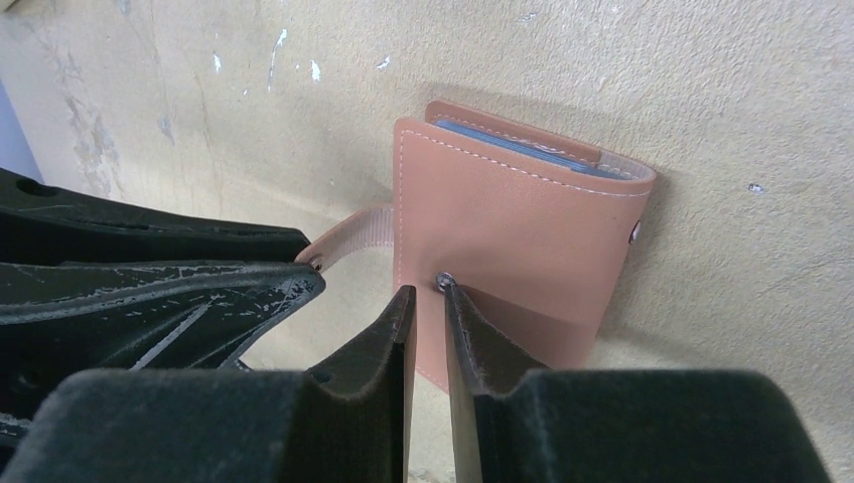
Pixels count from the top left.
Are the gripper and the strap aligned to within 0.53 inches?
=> no
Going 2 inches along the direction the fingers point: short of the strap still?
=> no
